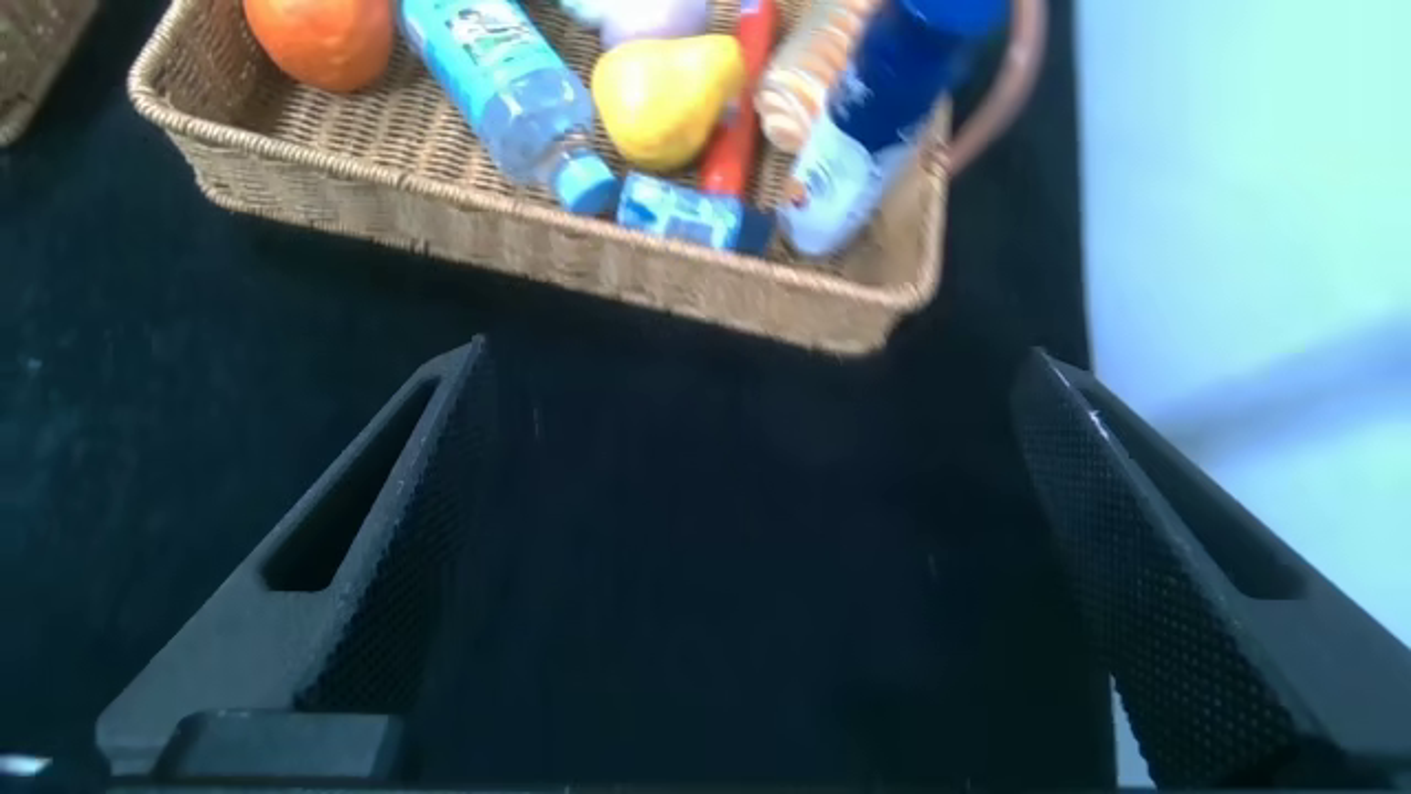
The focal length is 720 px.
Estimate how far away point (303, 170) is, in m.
0.341
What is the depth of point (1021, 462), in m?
0.407
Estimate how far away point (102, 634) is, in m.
0.311
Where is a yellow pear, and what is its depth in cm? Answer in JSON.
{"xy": [669, 80], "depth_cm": 38.2}
